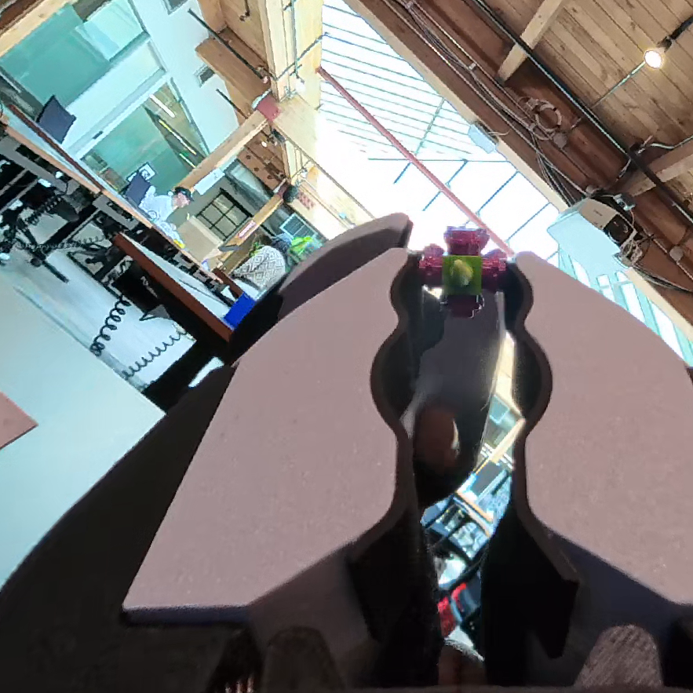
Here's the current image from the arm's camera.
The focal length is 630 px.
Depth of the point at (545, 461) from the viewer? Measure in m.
It's about 0.076 m away.
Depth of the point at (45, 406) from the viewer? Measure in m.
It's about 0.524 m away.
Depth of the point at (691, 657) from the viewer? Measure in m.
It's about 0.057 m away.
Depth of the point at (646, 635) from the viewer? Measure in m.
It's about 0.057 m away.
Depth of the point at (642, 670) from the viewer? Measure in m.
It's about 0.055 m away.
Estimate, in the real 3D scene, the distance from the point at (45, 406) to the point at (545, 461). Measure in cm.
50.5 cm or so.
